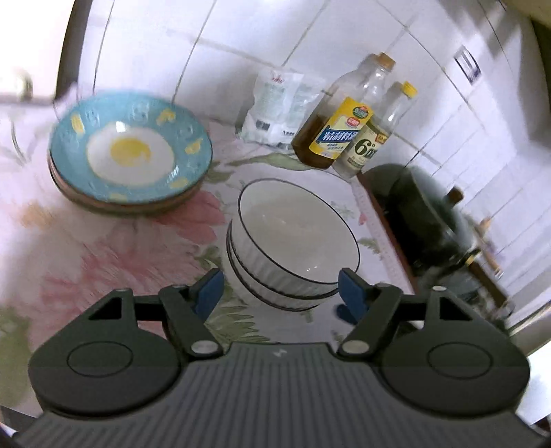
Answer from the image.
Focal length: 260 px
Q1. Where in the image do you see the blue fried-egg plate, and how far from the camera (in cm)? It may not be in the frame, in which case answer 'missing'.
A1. x=129, y=148, 28.2 cm

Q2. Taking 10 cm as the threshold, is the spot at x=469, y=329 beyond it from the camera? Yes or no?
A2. no

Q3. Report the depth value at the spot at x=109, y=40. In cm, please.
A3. About 24.6 cm.

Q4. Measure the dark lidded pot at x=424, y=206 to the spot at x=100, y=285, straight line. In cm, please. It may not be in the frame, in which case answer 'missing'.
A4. About 54.3 cm, straight-line.

